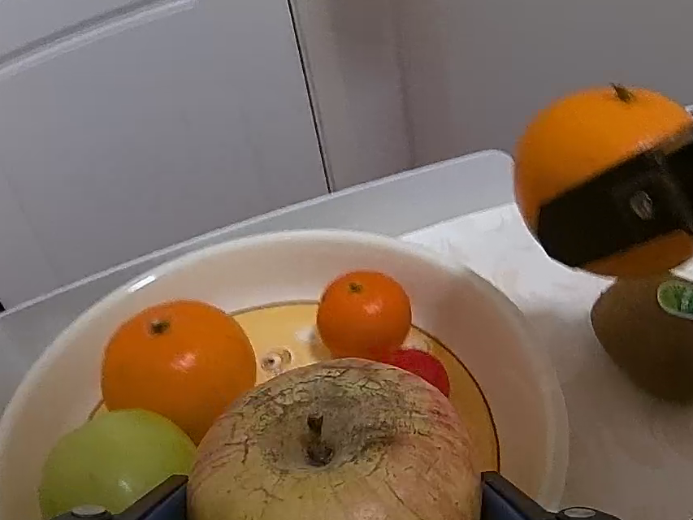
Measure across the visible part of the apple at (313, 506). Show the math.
Physical span ~ 6.3 cm
Edge pixels: (187, 511), (480, 501)
Span in the image = sqrt((480 - 187)**2 + (511 - 501)**2) = 293 px
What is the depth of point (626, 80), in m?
0.544
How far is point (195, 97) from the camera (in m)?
1.050
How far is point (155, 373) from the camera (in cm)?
20.0
